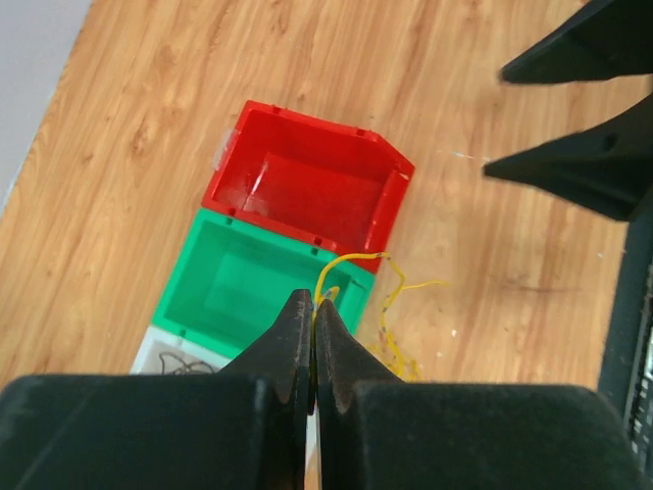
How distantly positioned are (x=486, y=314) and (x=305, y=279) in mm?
188

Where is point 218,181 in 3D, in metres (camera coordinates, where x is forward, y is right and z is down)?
(0.428, -0.105, -0.062)

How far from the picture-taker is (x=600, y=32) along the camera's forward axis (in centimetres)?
22.2

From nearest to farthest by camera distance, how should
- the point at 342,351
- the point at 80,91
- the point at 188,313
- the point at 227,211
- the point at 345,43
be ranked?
1. the point at 342,351
2. the point at 227,211
3. the point at 188,313
4. the point at 345,43
5. the point at 80,91

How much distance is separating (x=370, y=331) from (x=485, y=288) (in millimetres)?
124

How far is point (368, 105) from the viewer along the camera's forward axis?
51.0 cm

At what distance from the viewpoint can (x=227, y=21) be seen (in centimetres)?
56.1

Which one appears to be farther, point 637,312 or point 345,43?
point 345,43

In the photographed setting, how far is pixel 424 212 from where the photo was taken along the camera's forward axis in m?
0.47

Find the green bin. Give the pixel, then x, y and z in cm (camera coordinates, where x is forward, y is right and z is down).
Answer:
(222,296), at (48.1, -11.4, 5.7)

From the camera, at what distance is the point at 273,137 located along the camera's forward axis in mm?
477

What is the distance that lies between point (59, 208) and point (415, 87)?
455mm

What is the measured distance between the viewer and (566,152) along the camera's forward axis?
0.21 metres

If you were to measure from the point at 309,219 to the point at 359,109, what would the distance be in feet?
0.47

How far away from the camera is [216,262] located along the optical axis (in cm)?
47.7

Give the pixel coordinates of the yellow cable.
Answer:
[394, 292]

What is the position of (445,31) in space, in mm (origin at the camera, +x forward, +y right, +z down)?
(518, 139, -250)

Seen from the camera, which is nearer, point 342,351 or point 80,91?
point 342,351

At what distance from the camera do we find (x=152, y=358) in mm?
406
